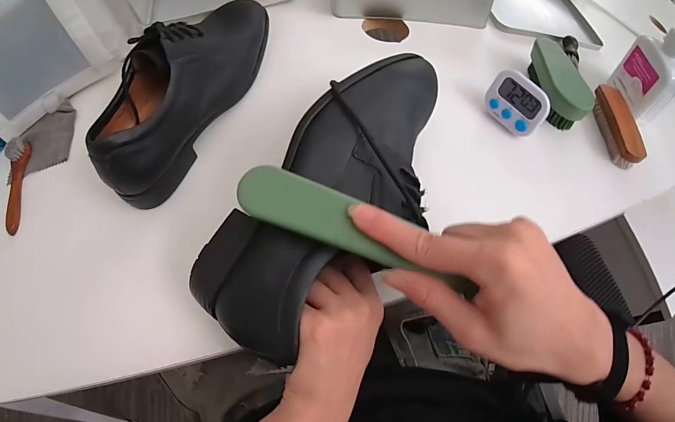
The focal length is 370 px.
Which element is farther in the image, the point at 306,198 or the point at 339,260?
the point at 339,260

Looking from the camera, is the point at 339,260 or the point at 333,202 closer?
the point at 333,202

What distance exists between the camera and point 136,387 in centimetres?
86.8

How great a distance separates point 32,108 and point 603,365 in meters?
0.66

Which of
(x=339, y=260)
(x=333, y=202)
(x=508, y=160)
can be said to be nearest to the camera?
(x=333, y=202)

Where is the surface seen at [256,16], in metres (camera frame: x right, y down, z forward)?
(-0.091, -0.246, 0.406)

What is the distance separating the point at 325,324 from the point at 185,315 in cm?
14.6

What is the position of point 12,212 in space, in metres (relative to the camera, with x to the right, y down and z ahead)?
(-0.406, -0.016, 0.333)

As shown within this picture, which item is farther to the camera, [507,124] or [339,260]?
[507,124]

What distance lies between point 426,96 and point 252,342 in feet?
0.84

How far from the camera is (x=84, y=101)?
410 millimetres

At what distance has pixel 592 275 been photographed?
318 millimetres

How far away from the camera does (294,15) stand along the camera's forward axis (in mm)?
459

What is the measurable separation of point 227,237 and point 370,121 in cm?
13.5

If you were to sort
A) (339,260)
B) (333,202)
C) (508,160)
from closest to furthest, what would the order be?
(333,202) → (339,260) → (508,160)

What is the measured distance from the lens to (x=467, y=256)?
18.1cm

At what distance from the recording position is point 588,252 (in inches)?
13.12

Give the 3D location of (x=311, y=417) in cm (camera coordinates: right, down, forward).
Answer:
(-1.4, 13.6, 21.8)

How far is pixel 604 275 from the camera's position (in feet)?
1.05

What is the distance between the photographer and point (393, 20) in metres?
0.46

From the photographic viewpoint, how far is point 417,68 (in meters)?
0.32

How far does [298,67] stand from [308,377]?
0.33m

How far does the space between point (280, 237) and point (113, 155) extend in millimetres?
168
